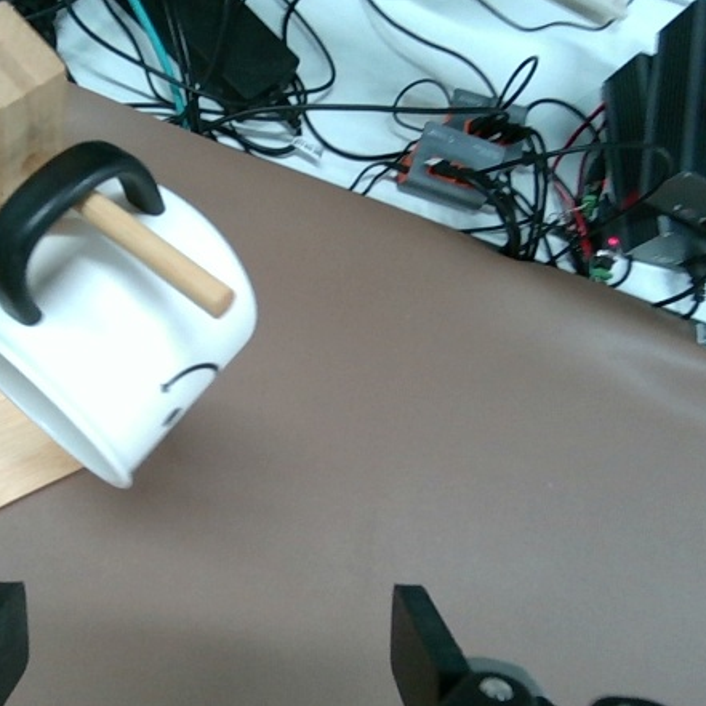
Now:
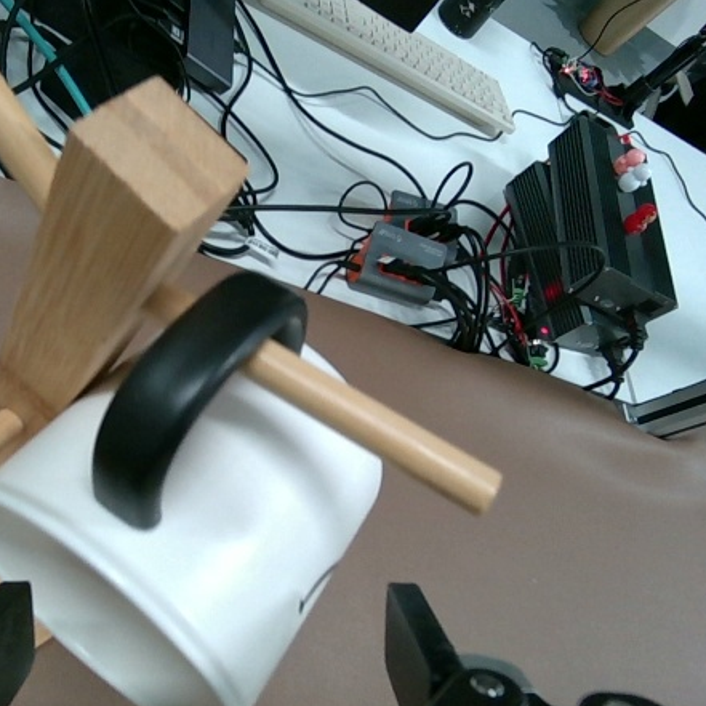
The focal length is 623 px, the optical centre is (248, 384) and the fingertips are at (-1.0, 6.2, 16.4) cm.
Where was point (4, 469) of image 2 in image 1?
out of view
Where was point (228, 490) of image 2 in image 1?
[91, 304]
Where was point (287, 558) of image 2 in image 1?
[142, 351]
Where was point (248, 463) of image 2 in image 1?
[108, 287]
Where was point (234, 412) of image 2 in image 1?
[102, 253]
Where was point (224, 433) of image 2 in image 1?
[92, 266]
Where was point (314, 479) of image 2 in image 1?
[160, 302]
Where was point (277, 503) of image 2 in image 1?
[130, 315]
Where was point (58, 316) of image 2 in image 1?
out of view
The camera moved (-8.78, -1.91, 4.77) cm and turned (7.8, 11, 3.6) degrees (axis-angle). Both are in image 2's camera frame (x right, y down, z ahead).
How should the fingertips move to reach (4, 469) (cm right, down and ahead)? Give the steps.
Same point in image 1: out of view, so can't triangulate
Depth ~ 14.9 cm
Right of the camera = (x - centre x) * depth / focal length = (4 - 248) * 14.9 / 623 = -5.8 cm
Down from the camera = (y - centre y) * depth / focal length = (469 - 384) * 14.9 / 623 = 2.0 cm
From the fingertips = (right, down, depth) - fingertips = (-5.8, 2.0, 14.9) - (-1.0, 6.2, 16.4) = (-4.8, -4.2, -1.5) cm
Between the fingers? no
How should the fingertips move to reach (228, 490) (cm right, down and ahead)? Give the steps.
Same point in image 1: (91, 304)
Lens distortion: small
With the camera's turn undone = (91, 304) rotated by (-7.8, -11, -3.6) degrees = (-45, 401)
Shift in x = -45 - 228 = -273 px
Pixels from centre = -45 - 248 = -293 px
Depth = (focal length * move right - pixels from centre * move ahead) / shift = (623 * (-8.78) - (-293) * 4.77) / (-273) = (-5469.94 - (-1397.61)) / (-273) = -4072.33 / (-273) = 14.9 cm
Right of the camera = (x - centre x) * depth / focal length = (228 - 248) * 14.9 / 623 = -0.5 cm
Down from the camera = (y - centre y) * depth / focal length = (490 - 384) * 14.9 / 623 = 2.5 cm
From the fingertips = (right, down, depth) - fingertips = (-0.5, 2.5, 14.9) - (-1.0, 6.2, 16.4) = (0.5, -3.7, -1.5) cm
Between the fingers? no
